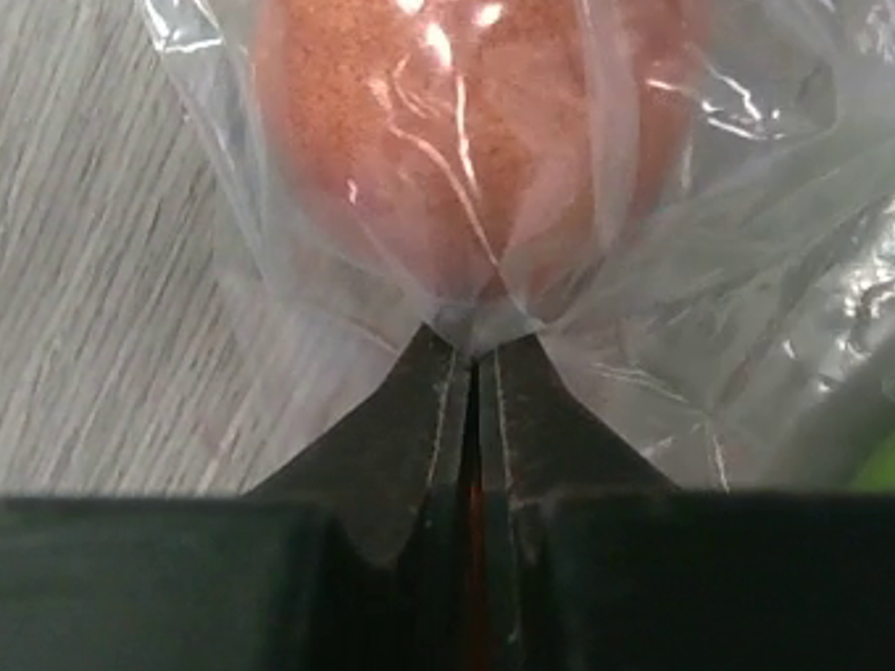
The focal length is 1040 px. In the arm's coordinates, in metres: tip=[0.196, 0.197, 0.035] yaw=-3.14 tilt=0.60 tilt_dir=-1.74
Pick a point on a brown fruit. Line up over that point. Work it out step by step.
Brown fruit: at (483, 19)
Going straight down, the gripper lands at: (458, 266)
Gap right in the image ≈ 0.000 m
Gap up in the image ≈ 0.046 m
Image right, in the arm's axes = (cos(yaw), sin(yaw)) = (cos(-3.14), sin(-3.14)) = (-1.000, -0.002)
Image up, in the arm's axes = (-sin(yaw), cos(yaw)) = (0.002, -1.000)
Move = gap right * image right + gap up * image up = 0.000 * (-1.000, -0.002) + 0.046 * (0.002, -1.000) = (0.000, -0.046) m
Target = tip + move = (0.196, 0.197) + (0.000, -0.046) = (0.196, 0.151) m
Distance to move = sqrt(0.000^2 + (-0.046)^2) = 0.046 m
Lined up before the move (within 0.02 m)? 0.046 >= 0.02, so no
